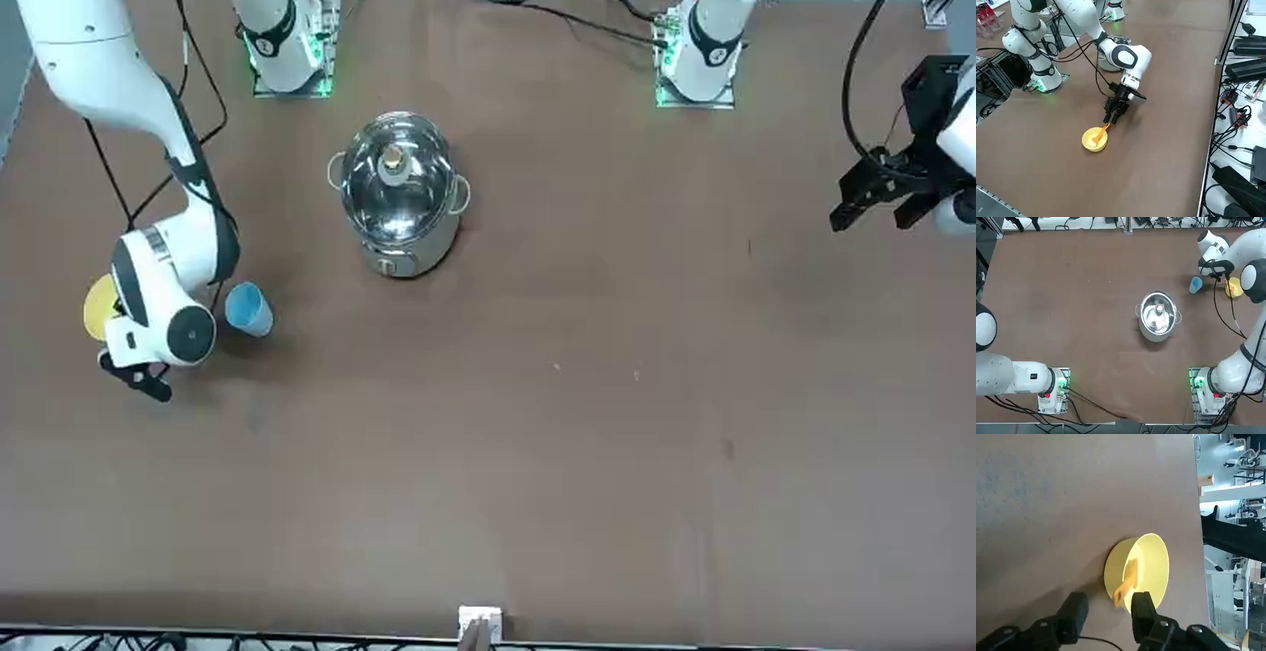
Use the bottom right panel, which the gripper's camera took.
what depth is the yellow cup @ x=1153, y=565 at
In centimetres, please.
29.7 cm, roughly.

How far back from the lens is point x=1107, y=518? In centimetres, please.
Depth: 24.0 cm.

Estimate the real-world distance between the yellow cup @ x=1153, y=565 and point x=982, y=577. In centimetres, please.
About 22.9 cm, straight-line.

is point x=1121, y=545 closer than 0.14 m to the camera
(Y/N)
N.

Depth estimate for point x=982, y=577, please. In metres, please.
Depth: 0.138 m.

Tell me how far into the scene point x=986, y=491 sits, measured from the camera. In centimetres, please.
Roughly 13.8 cm.

